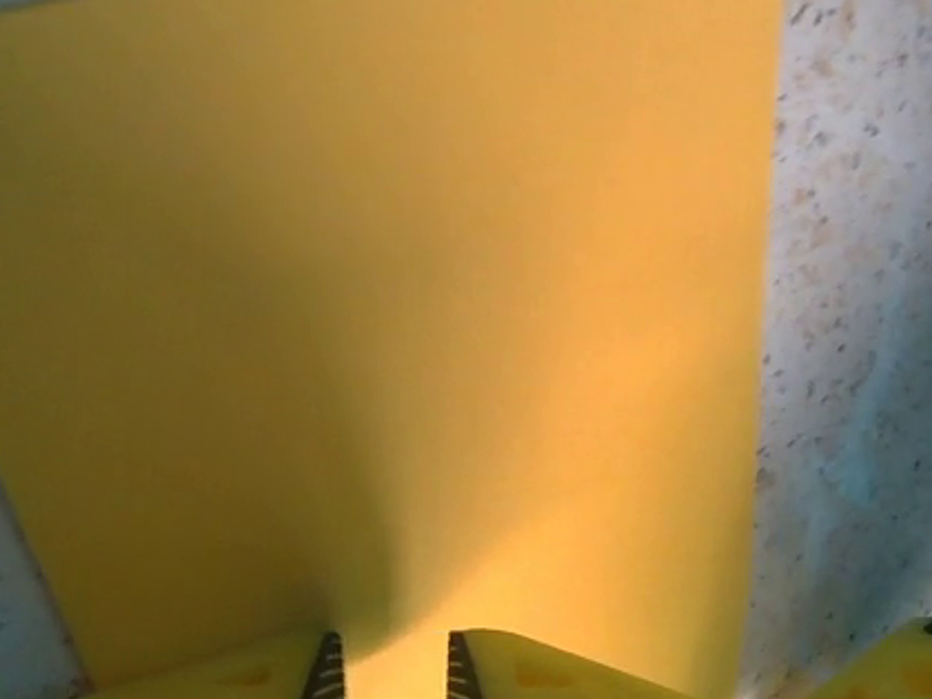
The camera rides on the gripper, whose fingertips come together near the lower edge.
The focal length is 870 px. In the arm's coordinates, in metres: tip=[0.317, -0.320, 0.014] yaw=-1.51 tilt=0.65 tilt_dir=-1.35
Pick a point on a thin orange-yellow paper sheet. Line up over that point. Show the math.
Thin orange-yellow paper sheet: pixel (331, 260)
Spot straight below the gripper: (375, 651)
Offset right in the picture ≈ -0.005 m
Offset up in the picture ≈ 0.045 m
Picture right, in the arm's axes = (cos(yaw), sin(yaw)) = (cos(-1.51), sin(-1.51)) = (0.061, -0.998)
Picture up, in the arm's axes = (-sin(yaw), cos(yaw)) = (0.998, 0.061)
Move = offset right · picture right + offset up · picture up = -0.005 · (0.061, -0.998) + 0.045 · (0.998, 0.061) = (0.045, 0.008) m
Goal = tip + move = (0.317, -0.320) + (0.045, 0.008) = (0.362, -0.312) m
Length of the move = √(0.045² + 0.008²) = 0.046 m
Lined up before the move (within 0.02 m)? 0.046 ≥ 0.02, so no
